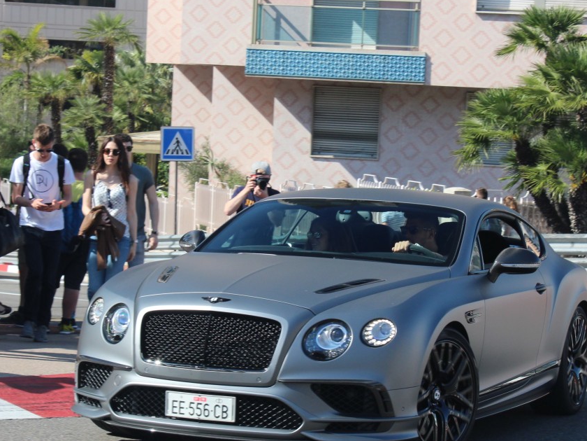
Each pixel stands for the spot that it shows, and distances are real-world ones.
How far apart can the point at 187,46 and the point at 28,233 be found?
18.6m

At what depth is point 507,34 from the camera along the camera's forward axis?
21467mm

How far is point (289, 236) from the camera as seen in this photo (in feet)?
24.0

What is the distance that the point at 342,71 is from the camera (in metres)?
26.8

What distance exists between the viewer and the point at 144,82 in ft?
154

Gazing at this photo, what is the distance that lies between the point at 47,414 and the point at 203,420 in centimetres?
191

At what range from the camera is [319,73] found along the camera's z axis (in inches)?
1056

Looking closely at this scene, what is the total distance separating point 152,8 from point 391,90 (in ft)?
22.9

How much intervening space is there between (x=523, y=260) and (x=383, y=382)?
1669 millimetres

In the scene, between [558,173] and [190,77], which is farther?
[190,77]

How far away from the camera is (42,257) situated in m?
10.6

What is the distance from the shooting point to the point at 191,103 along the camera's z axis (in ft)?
99.2

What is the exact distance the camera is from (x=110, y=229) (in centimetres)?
1044

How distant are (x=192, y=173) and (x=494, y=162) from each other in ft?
24.8

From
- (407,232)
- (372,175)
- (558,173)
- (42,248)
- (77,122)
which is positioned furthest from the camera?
(77,122)

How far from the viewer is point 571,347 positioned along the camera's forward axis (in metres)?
8.33

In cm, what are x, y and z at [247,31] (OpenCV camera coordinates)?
(-111, -459, 2827)

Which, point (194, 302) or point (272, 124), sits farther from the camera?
point (272, 124)

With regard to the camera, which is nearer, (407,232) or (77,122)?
(407,232)

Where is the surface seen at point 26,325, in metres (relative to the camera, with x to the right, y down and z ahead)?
(-2.47, 0.97, 10.68)

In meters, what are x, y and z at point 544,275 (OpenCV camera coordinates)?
(1.72, 0.38, 7.98)

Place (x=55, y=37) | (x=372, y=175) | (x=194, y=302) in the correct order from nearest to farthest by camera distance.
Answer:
(x=194, y=302), (x=372, y=175), (x=55, y=37)

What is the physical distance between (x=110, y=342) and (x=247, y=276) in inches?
32.4
